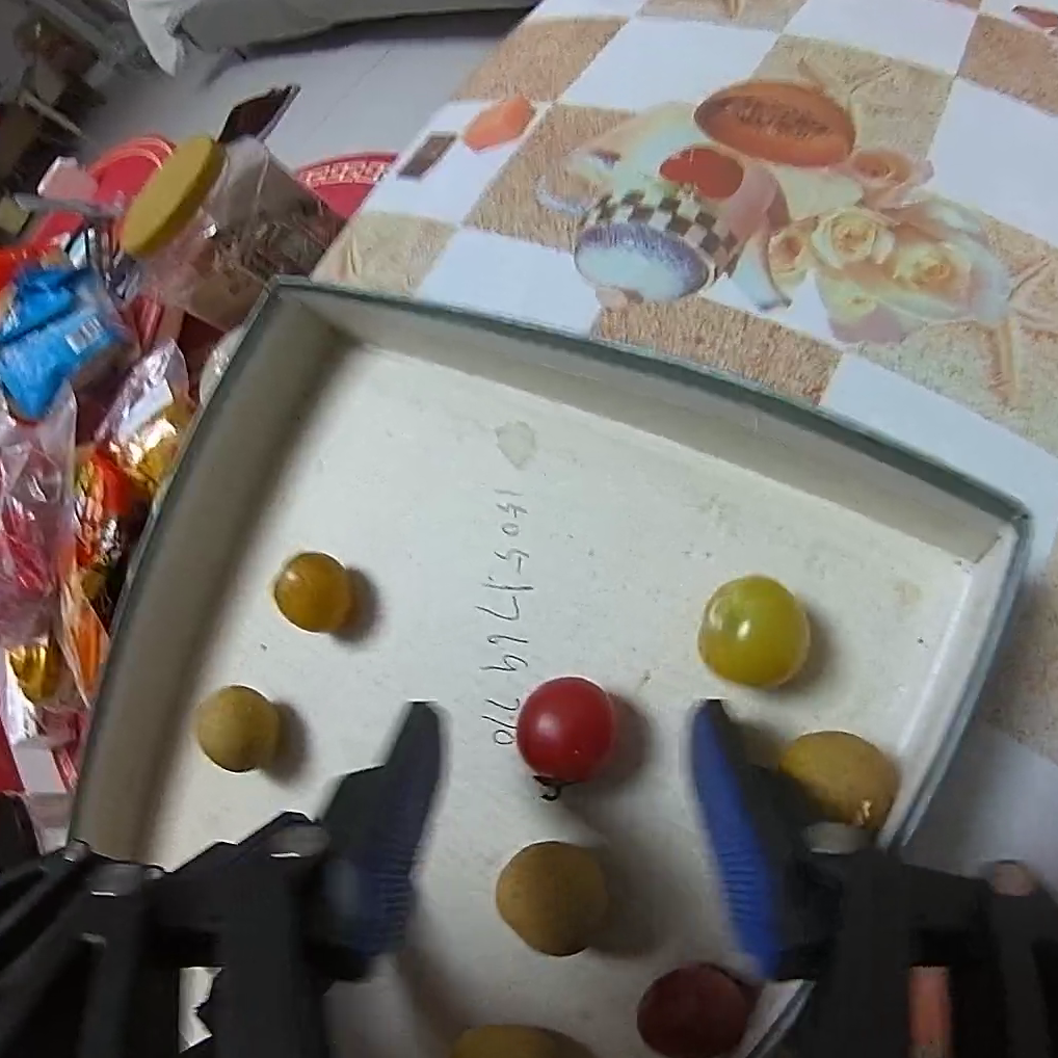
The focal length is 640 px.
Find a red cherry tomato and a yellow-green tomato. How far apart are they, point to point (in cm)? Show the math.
Red cherry tomato: pixel (566, 728), depth ≈ 12.2 cm
Yellow-green tomato: pixel (754, 631), depth ≈ 11.5 cm
Offset in the image plane ≈ 4.0 cm
Depth offset = 12.2 - 11.5 = 0.7 cm
Total distance = √(offset in the image plane² + depth offset²) = √(4.0² + 0.7²) = 4.1 cm
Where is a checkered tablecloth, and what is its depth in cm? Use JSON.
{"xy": [892, 57], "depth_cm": 14.8}
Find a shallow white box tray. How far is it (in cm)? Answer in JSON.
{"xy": [638, 367], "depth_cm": 12.5}
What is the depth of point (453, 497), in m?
0.166
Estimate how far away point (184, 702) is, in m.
0.193
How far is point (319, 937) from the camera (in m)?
0.067
